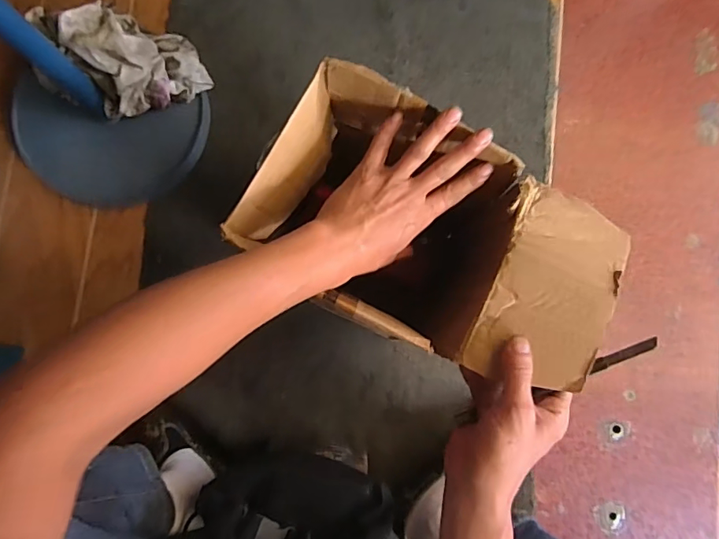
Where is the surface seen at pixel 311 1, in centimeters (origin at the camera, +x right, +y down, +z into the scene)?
(-8.3, -46.5, 83.8)

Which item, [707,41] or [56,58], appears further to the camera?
[707,41]

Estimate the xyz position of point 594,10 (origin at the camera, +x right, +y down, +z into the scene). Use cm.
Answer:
(42.4, -46.8, 87.3)

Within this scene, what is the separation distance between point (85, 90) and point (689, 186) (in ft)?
3.20

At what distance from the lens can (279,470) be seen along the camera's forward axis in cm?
61.7

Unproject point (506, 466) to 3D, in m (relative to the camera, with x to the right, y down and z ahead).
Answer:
(0.115, 0.154, 0.378)

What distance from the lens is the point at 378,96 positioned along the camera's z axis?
1.508 feet

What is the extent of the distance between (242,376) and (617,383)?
24.21 inches

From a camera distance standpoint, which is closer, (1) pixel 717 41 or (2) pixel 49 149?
(2) pixel 49 149

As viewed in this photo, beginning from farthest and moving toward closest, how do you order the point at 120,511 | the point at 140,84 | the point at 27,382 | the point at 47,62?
the point at 140,84 → the point at 47,62 → the point at 120,511 → the point at 27,382

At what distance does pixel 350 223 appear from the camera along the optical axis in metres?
0.42

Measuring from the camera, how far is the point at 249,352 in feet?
2.50

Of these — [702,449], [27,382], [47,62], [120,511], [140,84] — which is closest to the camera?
[27,382]

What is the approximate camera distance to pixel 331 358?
782 mm

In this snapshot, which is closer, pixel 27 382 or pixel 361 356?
pixel 27 382

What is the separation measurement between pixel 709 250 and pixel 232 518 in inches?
33.59

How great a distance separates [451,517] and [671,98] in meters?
0.83

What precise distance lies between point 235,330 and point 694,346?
31.84 inches

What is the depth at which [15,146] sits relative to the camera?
0.79m

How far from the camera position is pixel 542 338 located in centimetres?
42.0

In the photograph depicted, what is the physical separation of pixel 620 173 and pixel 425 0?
0.46 metres

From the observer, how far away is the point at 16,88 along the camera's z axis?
2.499 ft

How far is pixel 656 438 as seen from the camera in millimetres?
798
